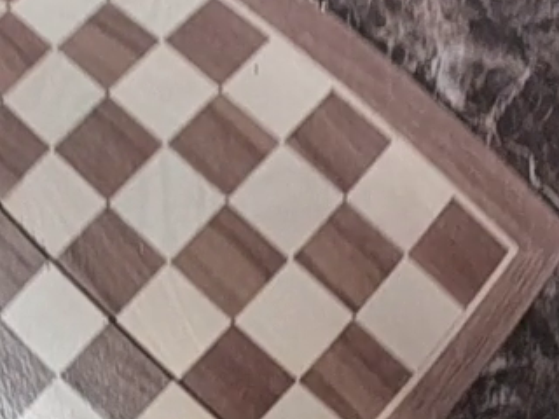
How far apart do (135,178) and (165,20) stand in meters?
0.066

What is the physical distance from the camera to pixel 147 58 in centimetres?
22.1

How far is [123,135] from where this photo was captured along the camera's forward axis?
214 millimetres

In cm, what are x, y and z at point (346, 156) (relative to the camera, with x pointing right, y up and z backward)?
(2.5, 2.0, -22.1)

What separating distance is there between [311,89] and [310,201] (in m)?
0.043

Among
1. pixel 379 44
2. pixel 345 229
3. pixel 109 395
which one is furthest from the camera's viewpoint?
pixel 379 44

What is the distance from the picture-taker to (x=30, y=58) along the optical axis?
0.216m

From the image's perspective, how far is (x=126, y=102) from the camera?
0.216 m

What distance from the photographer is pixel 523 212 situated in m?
0.224

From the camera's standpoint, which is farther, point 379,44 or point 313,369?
point 379,44

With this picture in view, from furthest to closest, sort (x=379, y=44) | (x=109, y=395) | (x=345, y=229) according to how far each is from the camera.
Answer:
(x=379, y=44)
(x=345, y=229)
(x=109, y=395)

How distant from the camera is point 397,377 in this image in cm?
20.6

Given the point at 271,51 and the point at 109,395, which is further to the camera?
the point at 271,51

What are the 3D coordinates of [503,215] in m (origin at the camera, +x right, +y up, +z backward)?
(0.088, -0.002, -0.223)

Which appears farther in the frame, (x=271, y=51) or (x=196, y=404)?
(x=271, y=51)

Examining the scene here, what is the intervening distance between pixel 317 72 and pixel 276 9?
0.102 feet

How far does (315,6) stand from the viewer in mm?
233

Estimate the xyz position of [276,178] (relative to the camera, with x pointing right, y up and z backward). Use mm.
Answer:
(-1, 11, -216)

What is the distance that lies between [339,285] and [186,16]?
0.119m

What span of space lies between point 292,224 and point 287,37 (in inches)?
2.91

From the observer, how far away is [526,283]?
8.60 inches

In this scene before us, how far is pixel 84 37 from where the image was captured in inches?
8.67

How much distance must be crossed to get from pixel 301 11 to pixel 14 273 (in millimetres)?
150
